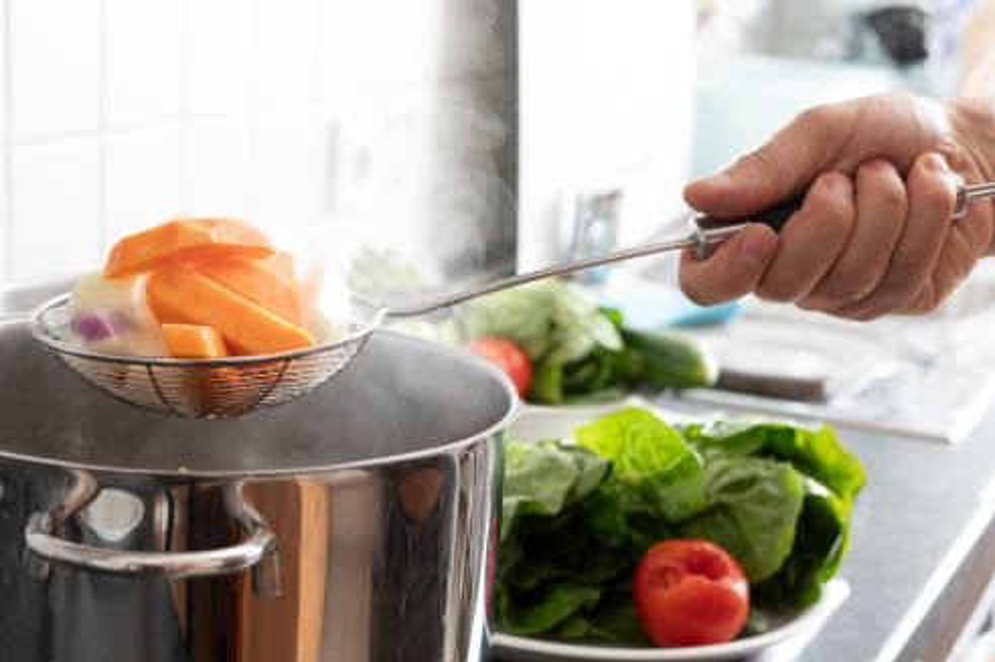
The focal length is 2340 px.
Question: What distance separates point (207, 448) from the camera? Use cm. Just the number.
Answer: 132

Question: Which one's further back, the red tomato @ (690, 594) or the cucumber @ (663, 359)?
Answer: cucumber

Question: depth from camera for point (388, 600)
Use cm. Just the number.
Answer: 104

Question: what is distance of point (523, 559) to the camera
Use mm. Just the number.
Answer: 1361

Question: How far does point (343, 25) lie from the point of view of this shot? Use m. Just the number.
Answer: 1.84

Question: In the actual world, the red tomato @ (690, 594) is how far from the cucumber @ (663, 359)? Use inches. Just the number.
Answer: 24

